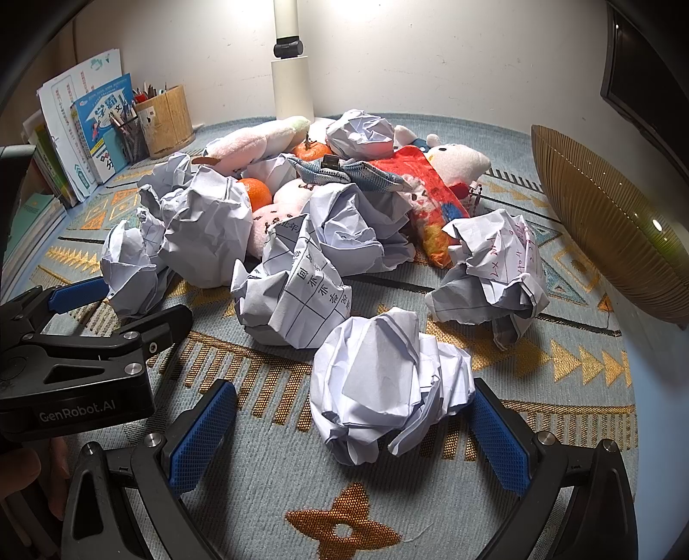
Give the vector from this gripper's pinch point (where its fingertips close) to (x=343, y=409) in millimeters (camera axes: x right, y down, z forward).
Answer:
(-2, -6, -56)

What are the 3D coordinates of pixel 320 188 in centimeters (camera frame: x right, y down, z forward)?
(-1.3, -5.8, 12.2)

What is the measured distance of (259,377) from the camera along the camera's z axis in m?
0.118

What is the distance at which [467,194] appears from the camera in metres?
0.170

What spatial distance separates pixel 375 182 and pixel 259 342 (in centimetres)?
9.5

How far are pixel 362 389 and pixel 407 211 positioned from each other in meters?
0.107

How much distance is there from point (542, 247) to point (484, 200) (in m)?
0.071

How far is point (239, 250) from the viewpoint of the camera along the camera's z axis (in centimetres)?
13.3

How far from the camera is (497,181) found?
0.784 feet

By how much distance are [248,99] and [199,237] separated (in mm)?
376

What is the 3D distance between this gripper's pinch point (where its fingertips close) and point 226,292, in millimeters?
89

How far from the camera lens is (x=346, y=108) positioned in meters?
0.313

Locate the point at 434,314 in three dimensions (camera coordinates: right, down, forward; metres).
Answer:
(0.045, 0.004, 0.132)

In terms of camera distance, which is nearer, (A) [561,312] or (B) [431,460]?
(B) [431,460]

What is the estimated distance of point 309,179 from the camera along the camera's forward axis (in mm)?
126

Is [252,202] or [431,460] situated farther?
[252,202]

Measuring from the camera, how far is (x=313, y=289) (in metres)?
0.106

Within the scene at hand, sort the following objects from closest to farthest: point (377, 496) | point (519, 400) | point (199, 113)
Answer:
point (377, 496)
point (519, 400)
point (199, 113)

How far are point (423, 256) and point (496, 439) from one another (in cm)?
11.8

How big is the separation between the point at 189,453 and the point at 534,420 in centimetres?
15.0

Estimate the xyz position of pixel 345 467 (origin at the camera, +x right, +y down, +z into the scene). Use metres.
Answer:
(-0.001, 0.066, 0.095)

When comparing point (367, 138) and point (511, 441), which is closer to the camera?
point (511, 441)

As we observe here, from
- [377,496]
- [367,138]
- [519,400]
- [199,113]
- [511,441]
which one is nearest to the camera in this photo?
[511,441]

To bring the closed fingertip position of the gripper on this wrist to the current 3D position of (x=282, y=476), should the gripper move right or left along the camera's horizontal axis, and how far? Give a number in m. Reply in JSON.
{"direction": "left", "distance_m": 0.028}

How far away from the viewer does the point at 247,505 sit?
0.271 ft

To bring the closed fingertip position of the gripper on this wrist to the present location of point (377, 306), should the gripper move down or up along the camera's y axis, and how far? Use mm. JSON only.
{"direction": "up", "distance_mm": 36}

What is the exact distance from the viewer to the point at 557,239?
184 millimetres
